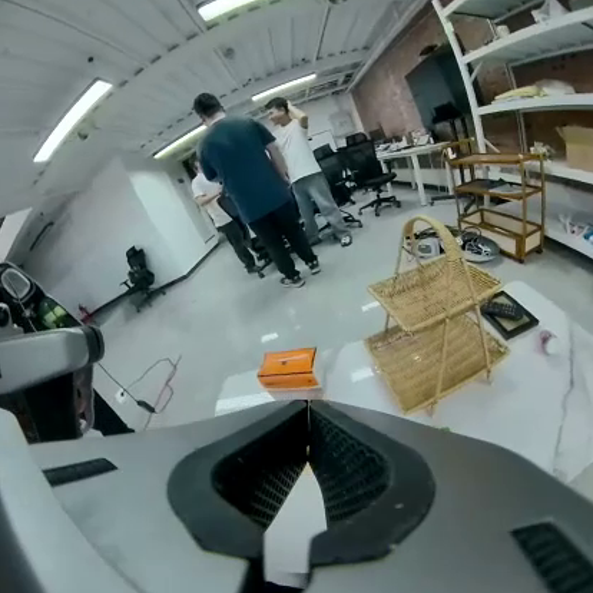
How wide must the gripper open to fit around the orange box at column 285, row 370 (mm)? That'd be about 93 mm.
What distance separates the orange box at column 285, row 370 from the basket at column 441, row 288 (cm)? About 38.9 cm apart.
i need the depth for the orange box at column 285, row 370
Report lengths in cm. Somewhere near 50.6 cm.
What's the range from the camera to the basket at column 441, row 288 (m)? Its depth is about 0.375 m.
